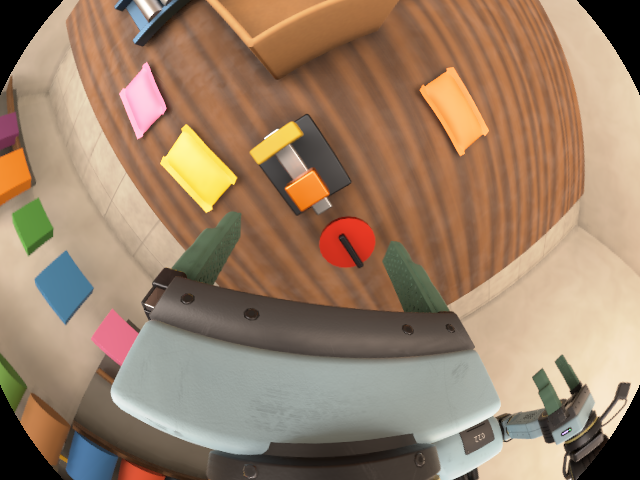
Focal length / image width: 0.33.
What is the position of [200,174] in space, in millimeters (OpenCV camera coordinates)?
(-192, -105, 292)

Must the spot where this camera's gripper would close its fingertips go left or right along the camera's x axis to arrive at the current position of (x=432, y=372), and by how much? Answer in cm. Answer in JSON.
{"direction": "right", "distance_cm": 3.5}

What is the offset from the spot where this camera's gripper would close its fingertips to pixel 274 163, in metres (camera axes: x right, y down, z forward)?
(-0.061, -0.107, 0.128)

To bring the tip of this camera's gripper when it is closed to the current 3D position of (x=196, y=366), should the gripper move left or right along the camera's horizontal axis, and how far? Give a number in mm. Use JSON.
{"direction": "left", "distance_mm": 26}

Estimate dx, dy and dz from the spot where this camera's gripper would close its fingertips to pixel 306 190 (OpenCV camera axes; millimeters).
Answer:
(-12, -53, 76)

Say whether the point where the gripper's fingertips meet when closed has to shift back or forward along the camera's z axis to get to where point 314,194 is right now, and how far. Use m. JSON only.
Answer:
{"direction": "forward", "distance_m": 0.078}

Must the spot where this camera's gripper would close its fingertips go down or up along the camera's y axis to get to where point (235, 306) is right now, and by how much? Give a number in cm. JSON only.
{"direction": "down", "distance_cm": 2.1}

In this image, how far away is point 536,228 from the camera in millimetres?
363

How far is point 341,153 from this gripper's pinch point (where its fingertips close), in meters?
0.198

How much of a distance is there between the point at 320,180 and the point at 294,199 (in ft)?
0.118

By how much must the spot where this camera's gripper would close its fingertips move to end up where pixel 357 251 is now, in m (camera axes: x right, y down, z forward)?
(0.057, 0.018, 0.149)

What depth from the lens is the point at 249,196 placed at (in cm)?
32.8

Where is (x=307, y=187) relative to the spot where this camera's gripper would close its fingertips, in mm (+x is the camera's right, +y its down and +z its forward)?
(-11, -56, 74)

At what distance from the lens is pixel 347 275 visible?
0.408m

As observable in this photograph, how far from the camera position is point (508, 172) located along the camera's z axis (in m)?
0.300

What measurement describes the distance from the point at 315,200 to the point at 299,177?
3.1 cm

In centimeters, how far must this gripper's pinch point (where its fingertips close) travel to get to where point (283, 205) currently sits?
20.1

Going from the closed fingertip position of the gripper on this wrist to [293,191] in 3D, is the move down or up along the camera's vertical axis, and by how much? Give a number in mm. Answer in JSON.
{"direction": "up", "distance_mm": 53}

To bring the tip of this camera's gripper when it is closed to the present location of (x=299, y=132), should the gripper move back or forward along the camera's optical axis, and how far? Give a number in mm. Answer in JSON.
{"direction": "forward", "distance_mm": 52}

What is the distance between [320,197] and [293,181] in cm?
3.5
